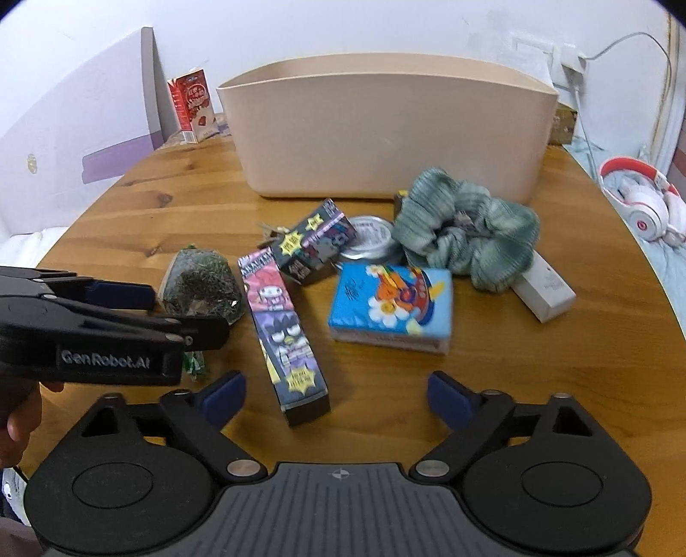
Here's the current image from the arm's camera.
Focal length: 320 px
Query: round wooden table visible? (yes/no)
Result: yes
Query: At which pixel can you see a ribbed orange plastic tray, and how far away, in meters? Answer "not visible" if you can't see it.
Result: not visible
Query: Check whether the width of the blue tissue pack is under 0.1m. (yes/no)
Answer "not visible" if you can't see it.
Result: yes
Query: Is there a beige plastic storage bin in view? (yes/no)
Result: yes
